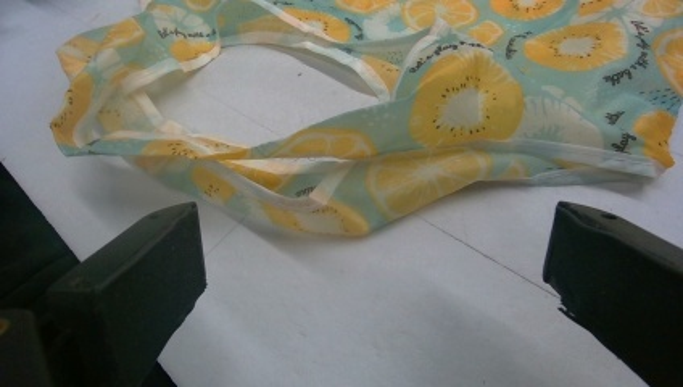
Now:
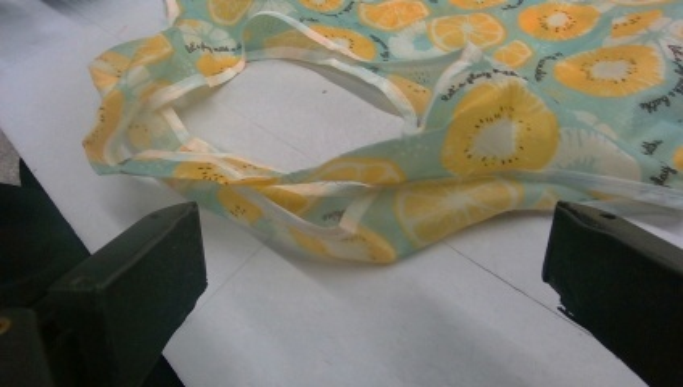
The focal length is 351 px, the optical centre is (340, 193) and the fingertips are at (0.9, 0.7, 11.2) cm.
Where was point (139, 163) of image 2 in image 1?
[108, 143]
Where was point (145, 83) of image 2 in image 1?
[116, 66]
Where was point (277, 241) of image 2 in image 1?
[252, 218]
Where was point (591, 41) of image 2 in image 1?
[560, 19]
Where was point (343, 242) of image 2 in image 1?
[315, 214]
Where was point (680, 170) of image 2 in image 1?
[639, 136]
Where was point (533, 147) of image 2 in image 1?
[499, 116]
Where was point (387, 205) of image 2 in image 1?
[359, 179]
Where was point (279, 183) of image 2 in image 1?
[249, 156]
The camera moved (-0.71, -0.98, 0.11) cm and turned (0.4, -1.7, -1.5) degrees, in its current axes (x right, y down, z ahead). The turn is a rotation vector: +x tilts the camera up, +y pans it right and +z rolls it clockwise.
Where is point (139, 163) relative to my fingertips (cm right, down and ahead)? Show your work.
Match in image 1: (108, 143)
Lens distortion: small
Without the rotation = (108, 143) rotated by (-0.4, 1.7, 1.5) degrees = (124, 141)
Disparity in y = 141 - 163 = -22 px
Pixels from centre = 141 - 193 = -52 px
Depth = (focal length × move down - pixels from centre × move ahead) / disparity = (351 × (-0.98) - (-52) × 0.11) / (-22) = (-343.98 - (-5.72)) / (-22) = -338.26 / (-22) = 15.4 cm
Right of the camera = (x - centre x) × depth / focal length = (139 - 340) × 15.4 / 351 = -8.8 cm
Down from the camera = (y - centre y) × depth / focal length = (163 - 193) × 15.4 / 351 = -1.3 cm
From the fingertips = (right, down, depth) - fingertips = (-8.8, -1.3, 15.4) - (0.9, 0.7, 11.2) = (-9.7, -2.0, 4.2) cm
Between the fingers? no
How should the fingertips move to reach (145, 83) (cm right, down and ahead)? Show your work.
Match in image 1: (116, 66)
Lens distortion: small
Without the rotation = (116, 66) rotated by (-0.4, 1.7, 1.5) degrees = (134, 65)
Disparity in y = 65 - 83 = -18 px
Pixels from centre = 65 - 193 = -128 px
Depth = (focal length × move down - pixels from centre × move ahead) / disparity = (351 × (-0.98) - (-128) × 0.11) / (-18) = (-343.98 - (-14.08)) / (-18) = -329.9 / (-18) = 18.3 cm
Right of the camera = (x - centre x) × depth / focal length = (145 - 340) × 18.3 / 351 = -10.2 cm
Down from the camera = (y - centre y) × depth / focal length = (83 - 193) × 18.3 / 351 = -5.7 cm
From the fingertips = (right, down, depth) - fingertips = (-10.2, -5.7, 18.3) - (0.9, 0.7, 11.2) = (-11.1, -6.4, 7.1) cm
Between the fingers? no
